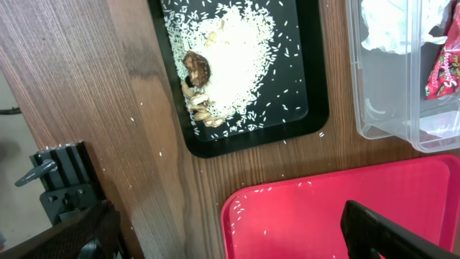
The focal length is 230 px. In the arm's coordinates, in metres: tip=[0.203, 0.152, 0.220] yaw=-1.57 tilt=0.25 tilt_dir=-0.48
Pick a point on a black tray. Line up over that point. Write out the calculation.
Black tray: pixel (305, 119)
Spot straight below the gripper: (209, 115)
Error right in the picture ~ 0.139 m
Error up in the picture ~ -0.007 m
Picture right, in the arm's axes = (cos(yaw), sin(yaw)) = (cos(-1.57), sin(-1.57)) = (0.001, -1.000)
Picture up, in the arm's axes = (-sin(yaw), cos(yaw)) = (1.000, 0.001)
Move = error right * picture right + error up * picture up = 0.139 * (0.001, -1.000) + (-0.007) * (1.000, 0.001) = (-0.007, -0.139) m
Target = tip + move = (0.203, 0.152) + (-0.007, -0.139) = (0.196, 0.013) m
Distance to move = sqrt((-0.007)**2 + (-0.139)**2) = 0.139 m
Lined up to begin with (within 0.02 m)? 0.139 >= 0.02, so no
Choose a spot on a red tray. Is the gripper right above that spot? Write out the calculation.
Red tray: pixel (280, 216)
Spot straight below the gripper: (209, 115)
Error right in the picture ~ 0.114 m
Error up in the picture ~ -0.168 m
Picture right, in the arm's axes = (cos(yaw), sin(yaw)) = (cos(-1.57), sin(-1.57)) = (0.001, -1.000)
Picture up, in the arm's axes = (-sin(yaw), cos(yaw)) = (1.000, 0.001)
Move = error right * picture right + error up * picture up = 0.114 * (0.001, -1.000) + (-0.168) * (1.000, 0.001) = (-0.168, -0.114) m
Target = tip + move = (0.203, 0.152) + (-0.168, -0.114) = (0.035, 0.038) m
Distance to move = sqrt((-0.168)**2 + (-0.114)**2) = 0.203 m
Lined up (within 0.02 m)? 0.203 >= 0.02, so no
